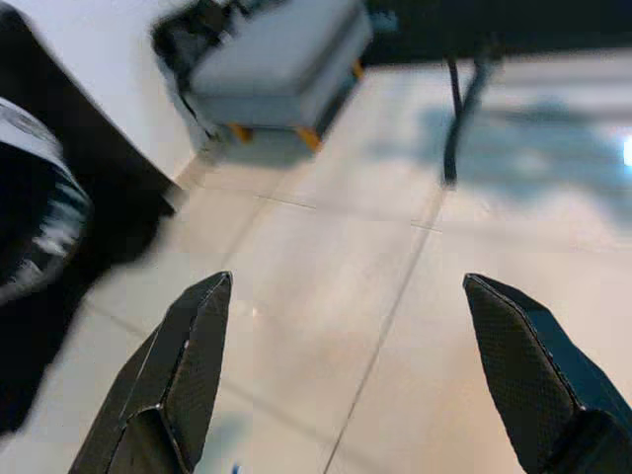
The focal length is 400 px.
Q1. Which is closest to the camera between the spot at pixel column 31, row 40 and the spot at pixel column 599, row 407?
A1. The spot at pixel column 599, row 407 is the nearer one.

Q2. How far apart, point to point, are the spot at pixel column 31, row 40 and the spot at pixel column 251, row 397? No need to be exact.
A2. Approximately 94 cm.

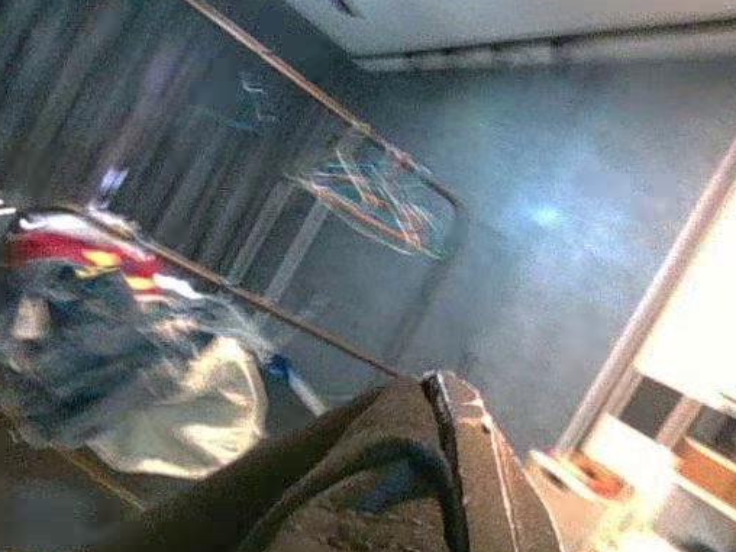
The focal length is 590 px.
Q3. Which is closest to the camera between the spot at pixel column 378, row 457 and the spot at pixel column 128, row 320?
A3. The spot at pixel column 378, row 457 is the nearer one.

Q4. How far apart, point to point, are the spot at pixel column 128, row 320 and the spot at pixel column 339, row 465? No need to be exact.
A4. Approximately 93 cm.

